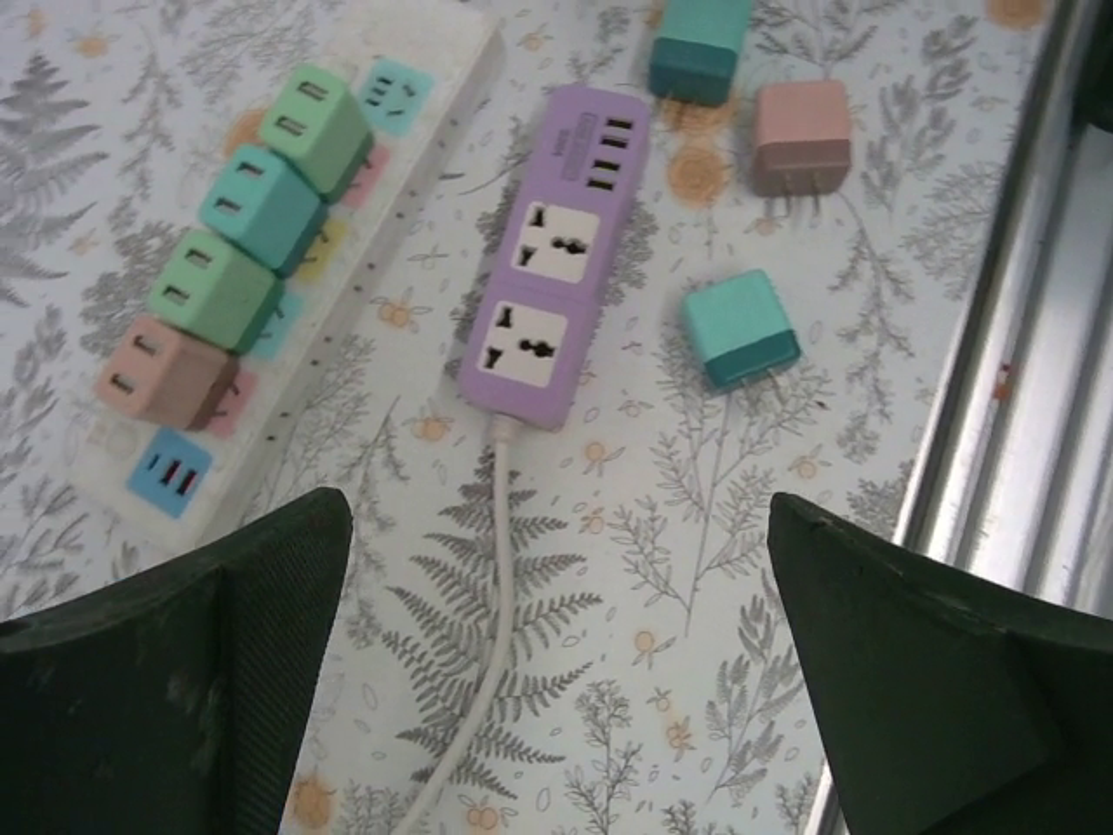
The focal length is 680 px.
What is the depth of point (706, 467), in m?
0.316
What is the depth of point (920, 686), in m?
0.086
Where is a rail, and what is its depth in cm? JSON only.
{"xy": [1028, 383], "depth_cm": 30.3}
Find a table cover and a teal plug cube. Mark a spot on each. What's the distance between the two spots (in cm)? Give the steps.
Table cover: pixel (663, 574), depth ≈ 31.1 cm
Teal plug cube: pixel (739, 326), depth ≈ 29.7 cm
Offset in the image plane ≈ 11.6 cm
Depth offset = 31.1 − 29.7 = 1.4 cm
Distance = √(offset in the image plane² + depth offset²) = √(11.6² + 1.4²) = 11.7 cm
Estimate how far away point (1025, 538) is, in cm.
29.4
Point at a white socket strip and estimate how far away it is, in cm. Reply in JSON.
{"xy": [444, 61], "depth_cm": 33.2}
